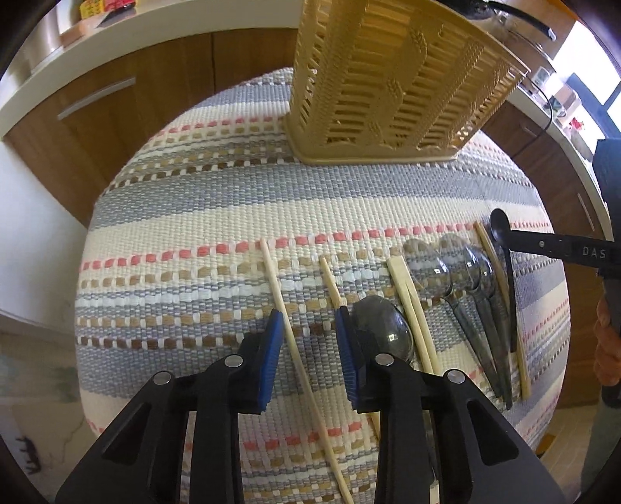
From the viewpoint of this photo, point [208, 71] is 21.3 centimetres away.
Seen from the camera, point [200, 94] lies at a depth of 24.4 centimetres.
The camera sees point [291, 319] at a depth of 13.7 centimetres.
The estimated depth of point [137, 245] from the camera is 13.4 centimetres.
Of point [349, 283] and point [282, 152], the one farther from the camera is point [282, 152].
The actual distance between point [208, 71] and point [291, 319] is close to 30.7 centimetres.
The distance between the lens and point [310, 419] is 11.8 centimetres.
